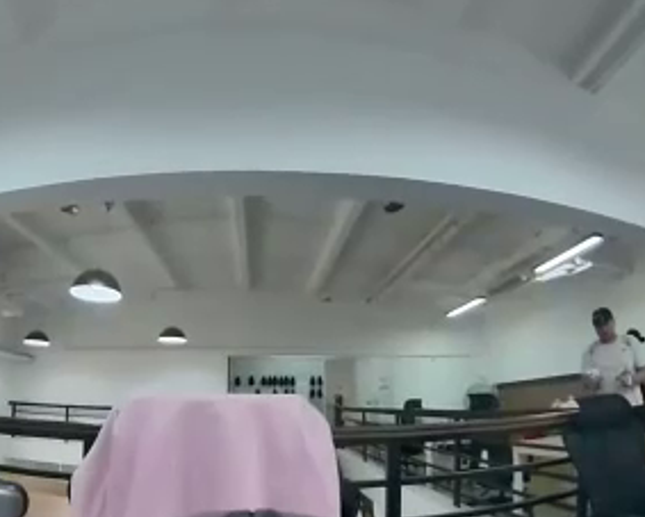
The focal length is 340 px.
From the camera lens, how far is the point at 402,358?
6607 mm

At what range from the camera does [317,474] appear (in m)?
0.407

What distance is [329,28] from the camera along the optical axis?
236.2 centimetres

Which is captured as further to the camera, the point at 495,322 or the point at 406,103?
the point at 495,322

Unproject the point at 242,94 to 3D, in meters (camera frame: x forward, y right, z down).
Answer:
(1.949, -0.429, -0.971)

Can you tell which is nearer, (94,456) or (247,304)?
(94,456)

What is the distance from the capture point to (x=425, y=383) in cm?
643.6

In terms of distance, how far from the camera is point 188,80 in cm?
195.0

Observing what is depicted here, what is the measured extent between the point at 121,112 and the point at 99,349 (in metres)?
5.502

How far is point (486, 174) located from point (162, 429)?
6.944 feet

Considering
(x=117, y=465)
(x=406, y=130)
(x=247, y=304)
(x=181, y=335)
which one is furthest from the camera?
(x=247, y=304)

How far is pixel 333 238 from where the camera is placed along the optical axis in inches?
219.58

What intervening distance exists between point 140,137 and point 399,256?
16.945 ft

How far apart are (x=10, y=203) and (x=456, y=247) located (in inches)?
229.20

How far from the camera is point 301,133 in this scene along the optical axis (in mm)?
1873

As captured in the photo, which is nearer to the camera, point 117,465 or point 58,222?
point 117,465

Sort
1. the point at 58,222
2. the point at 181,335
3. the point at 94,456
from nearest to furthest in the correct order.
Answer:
1. the point at 94,456
2. the point at 58,222
3. the point at 181,335

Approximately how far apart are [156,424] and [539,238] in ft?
20.213

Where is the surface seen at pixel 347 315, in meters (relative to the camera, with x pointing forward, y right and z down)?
(6.830, 0.516, 1.116)

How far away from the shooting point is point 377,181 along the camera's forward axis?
1.860 meters

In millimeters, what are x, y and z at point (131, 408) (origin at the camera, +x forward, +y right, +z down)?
(397, -266, 205)

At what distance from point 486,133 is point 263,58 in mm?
1455

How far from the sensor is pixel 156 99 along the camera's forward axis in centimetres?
185.4
